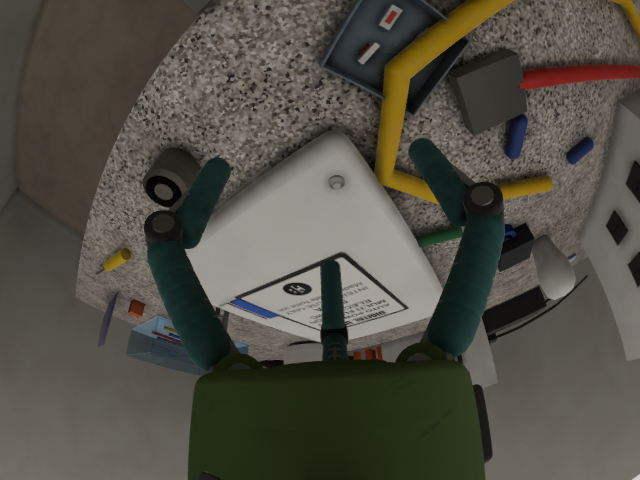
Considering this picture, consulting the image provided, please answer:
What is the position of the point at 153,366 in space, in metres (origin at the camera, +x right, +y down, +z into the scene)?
(-1.489, 1.131, 1.615)

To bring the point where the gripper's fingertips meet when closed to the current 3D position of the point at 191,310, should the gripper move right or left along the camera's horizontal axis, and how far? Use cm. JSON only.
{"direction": "left", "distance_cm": 3.7}

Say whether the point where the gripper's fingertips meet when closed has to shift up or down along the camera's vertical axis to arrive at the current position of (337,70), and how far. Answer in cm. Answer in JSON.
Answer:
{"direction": "up", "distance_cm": 15.8}

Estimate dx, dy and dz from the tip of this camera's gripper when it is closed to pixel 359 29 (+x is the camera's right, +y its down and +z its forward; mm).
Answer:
(38, -193, 52)

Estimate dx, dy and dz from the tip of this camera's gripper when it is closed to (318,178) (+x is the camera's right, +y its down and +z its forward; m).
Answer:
(-0.004, -0.053, 0.159)

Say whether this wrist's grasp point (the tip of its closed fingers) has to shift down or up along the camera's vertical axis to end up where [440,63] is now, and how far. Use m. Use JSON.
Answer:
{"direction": "up", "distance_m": 0.179}

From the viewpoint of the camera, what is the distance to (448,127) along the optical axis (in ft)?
0.899

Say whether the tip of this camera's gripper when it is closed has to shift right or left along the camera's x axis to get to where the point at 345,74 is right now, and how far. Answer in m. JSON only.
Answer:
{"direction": "right", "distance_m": 0.025}

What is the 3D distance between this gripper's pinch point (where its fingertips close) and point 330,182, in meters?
0.166

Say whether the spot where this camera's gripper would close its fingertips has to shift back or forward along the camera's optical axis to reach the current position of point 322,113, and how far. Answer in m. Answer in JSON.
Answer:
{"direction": "forward", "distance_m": 0.135}

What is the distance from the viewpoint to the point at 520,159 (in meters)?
0.305

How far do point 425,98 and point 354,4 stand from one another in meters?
0.128

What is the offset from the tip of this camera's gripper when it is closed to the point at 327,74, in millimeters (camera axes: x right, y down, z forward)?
(6, -160, 96)

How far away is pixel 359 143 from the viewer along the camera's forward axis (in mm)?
298

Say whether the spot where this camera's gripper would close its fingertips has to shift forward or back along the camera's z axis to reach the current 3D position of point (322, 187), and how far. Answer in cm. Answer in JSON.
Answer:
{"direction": "forward", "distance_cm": 17.1}

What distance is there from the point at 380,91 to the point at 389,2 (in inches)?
4.24

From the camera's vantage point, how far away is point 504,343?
118.5 cm

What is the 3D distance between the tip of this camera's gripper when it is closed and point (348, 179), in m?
0.174

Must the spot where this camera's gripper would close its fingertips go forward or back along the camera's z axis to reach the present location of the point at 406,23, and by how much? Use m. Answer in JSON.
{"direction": "forward", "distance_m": 0.042}

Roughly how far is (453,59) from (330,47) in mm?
133
